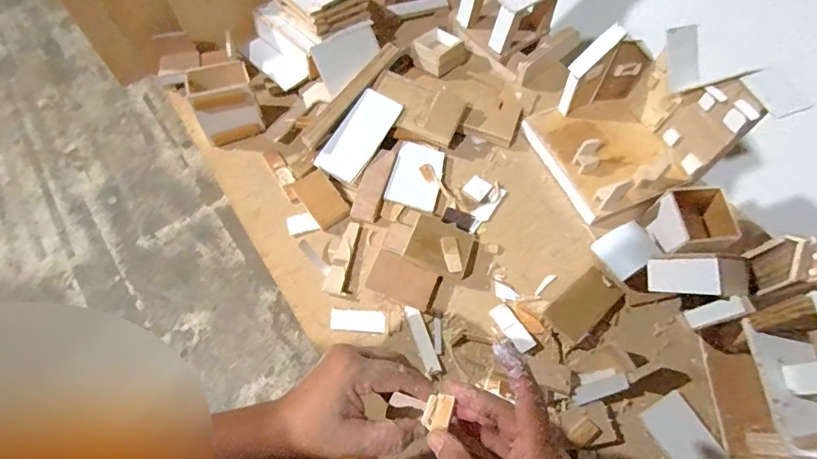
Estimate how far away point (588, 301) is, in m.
0.50
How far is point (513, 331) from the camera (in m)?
0.49
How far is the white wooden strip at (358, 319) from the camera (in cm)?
50.8
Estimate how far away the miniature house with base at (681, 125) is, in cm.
53.9
